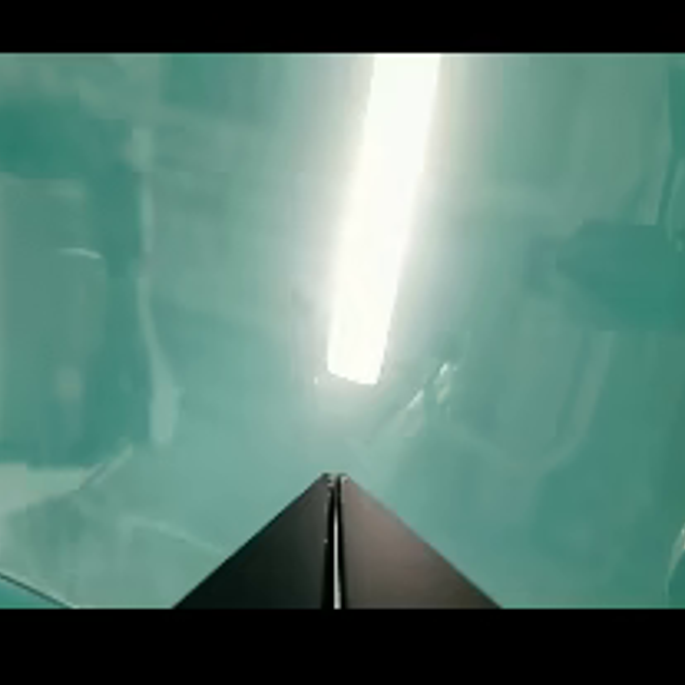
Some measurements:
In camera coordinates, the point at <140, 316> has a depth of 0.350 m.
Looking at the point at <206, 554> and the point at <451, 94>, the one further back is the point at <206, 554>.
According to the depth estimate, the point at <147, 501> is 0.385 m from the camera.
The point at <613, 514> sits 0.301 m from the camera.
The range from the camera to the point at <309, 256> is 0.311 m.
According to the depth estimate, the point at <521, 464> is 0.307 m from the camera.
